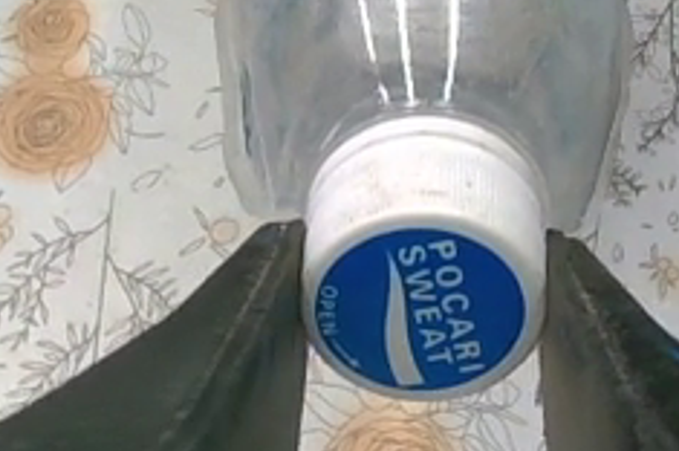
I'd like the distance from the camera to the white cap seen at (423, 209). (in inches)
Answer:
5.1 in
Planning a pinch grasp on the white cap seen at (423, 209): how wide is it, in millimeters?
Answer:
28 mm
